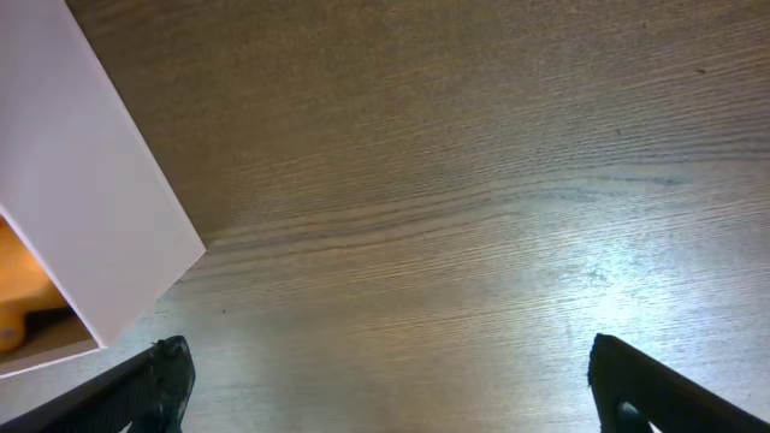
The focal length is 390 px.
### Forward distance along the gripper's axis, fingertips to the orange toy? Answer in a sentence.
Along where the gripper points, the separation between its tips and the orange toy is 11.8 cm.

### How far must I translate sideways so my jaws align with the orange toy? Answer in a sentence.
The off-center distance of the orange toy from the gripper centerline is 21.1 cm left.

